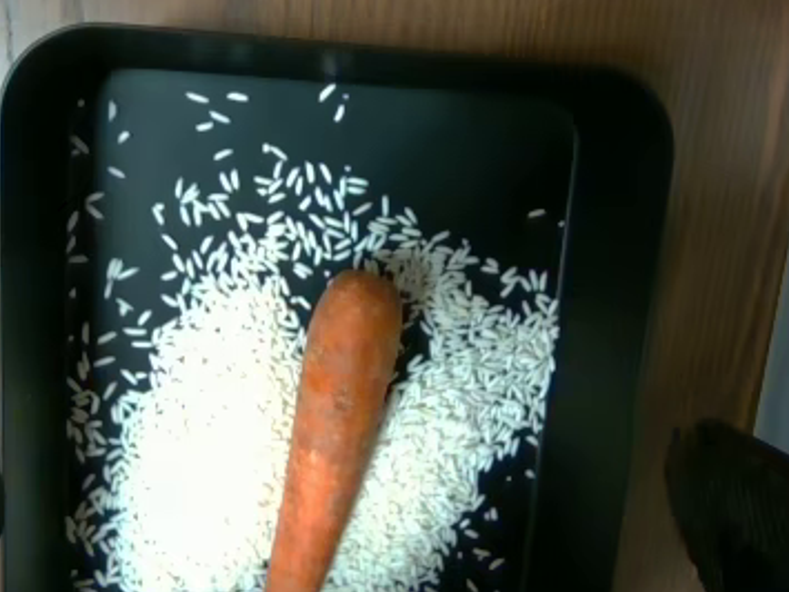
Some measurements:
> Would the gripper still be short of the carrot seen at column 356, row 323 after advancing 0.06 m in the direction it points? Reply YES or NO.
YES
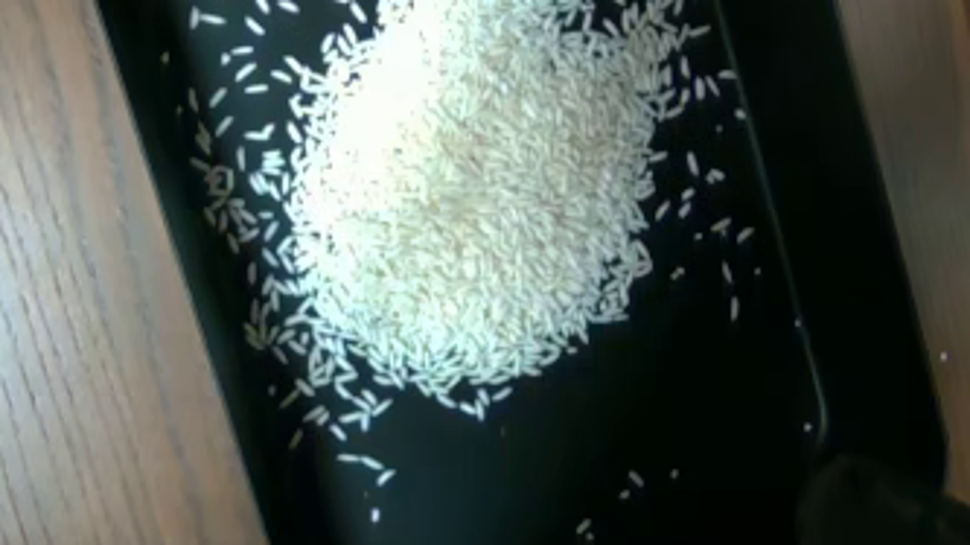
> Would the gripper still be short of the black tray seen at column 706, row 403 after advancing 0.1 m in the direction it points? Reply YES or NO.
YES
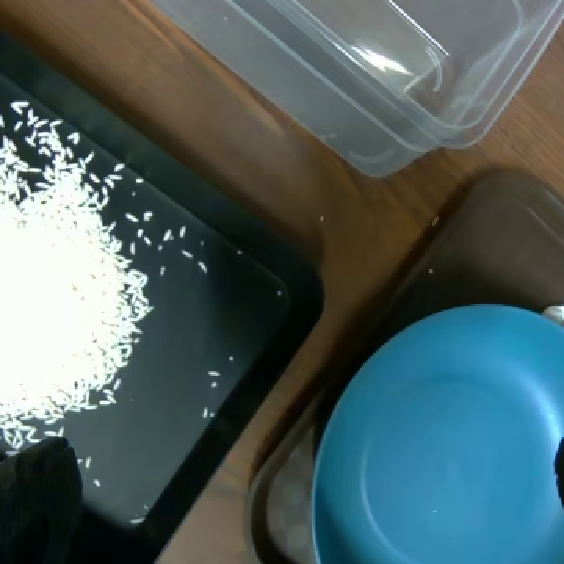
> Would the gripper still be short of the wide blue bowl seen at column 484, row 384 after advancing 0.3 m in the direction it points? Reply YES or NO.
NO
